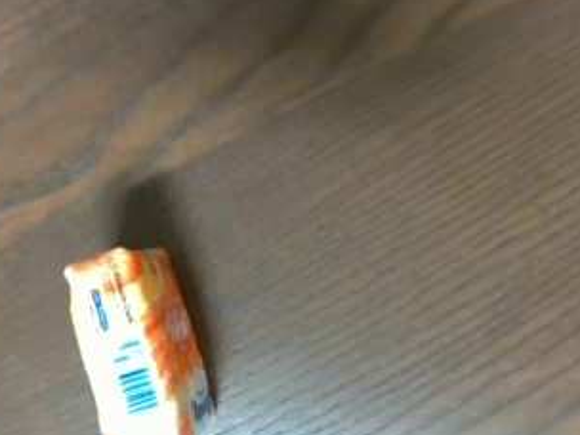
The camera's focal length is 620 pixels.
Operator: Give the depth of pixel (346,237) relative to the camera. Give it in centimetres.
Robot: 25.2 cm
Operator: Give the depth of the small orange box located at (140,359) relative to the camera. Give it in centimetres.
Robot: 20.1 cm
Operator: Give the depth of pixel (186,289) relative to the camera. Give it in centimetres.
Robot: 25.4 cm
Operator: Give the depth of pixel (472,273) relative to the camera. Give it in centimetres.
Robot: 24.8 cm
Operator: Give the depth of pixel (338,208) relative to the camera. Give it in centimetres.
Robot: 25.3 cm
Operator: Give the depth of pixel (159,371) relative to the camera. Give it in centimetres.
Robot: 20.2 cm
